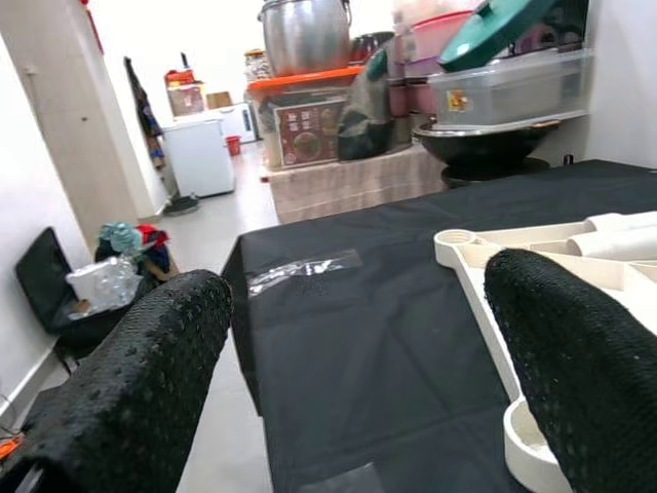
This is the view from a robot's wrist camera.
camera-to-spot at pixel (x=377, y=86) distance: 1311 mm.
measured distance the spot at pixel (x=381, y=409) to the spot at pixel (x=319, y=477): 76 mm.
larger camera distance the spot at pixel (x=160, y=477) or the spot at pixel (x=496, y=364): The spot at pixel (x=496, y=364).
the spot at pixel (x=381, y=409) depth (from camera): 347 mm.
